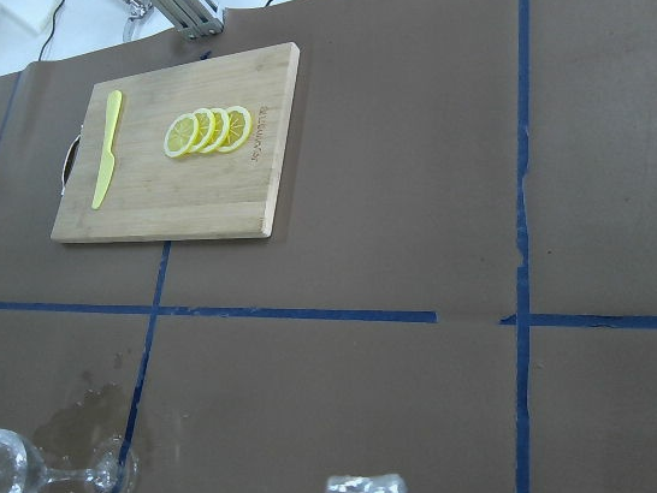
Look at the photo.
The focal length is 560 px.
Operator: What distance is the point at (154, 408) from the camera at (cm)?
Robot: The point at (154, 408) sits about 58.7 cm away.
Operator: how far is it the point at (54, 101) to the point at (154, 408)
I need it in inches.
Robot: Somewhere around 20.9 in.
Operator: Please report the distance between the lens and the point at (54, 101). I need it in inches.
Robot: About 33.4 in from the camera.
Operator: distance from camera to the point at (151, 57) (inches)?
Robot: 30.4 in from the camera.
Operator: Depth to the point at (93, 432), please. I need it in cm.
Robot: The point at (93, 432) sits about 61.1 cm away.
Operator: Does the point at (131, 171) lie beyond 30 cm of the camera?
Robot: yes
